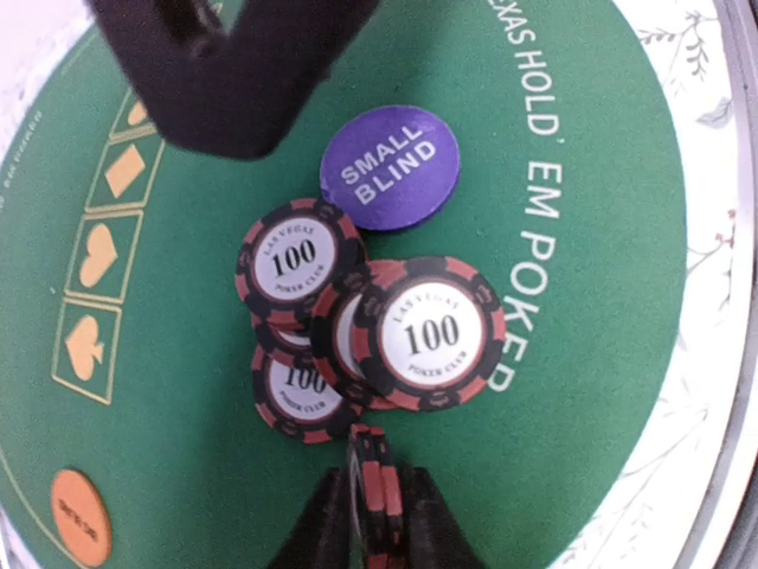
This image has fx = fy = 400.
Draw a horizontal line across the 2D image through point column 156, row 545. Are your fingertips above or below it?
Above.
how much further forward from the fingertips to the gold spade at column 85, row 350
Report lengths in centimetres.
6.3 centimetres.
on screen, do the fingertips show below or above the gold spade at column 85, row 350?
Below.
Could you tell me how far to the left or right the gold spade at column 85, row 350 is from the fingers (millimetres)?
137 millimetres to the left.
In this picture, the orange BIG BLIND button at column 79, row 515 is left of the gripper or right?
Left.
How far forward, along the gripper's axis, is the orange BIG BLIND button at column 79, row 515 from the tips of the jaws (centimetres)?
0.9 centimetres.
